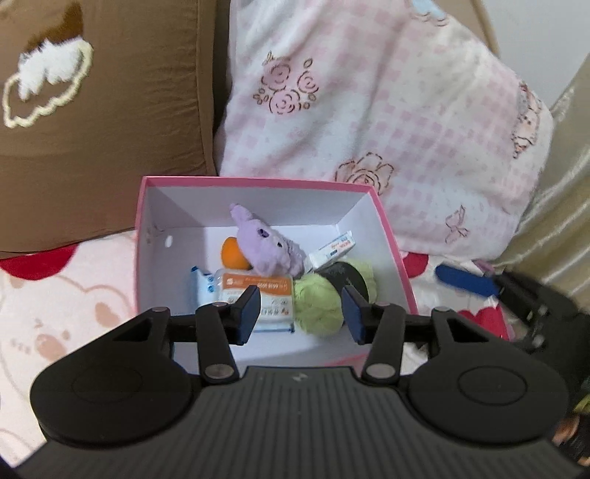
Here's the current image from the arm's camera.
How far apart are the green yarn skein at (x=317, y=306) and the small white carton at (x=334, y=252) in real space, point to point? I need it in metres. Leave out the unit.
0.089
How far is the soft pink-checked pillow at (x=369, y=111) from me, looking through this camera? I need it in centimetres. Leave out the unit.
30.8
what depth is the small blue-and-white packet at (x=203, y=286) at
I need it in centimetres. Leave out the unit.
29.9
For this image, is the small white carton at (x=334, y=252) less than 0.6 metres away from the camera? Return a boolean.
true
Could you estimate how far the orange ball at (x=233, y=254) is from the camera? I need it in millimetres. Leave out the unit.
321
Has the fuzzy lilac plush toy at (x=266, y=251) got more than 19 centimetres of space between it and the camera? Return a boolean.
true
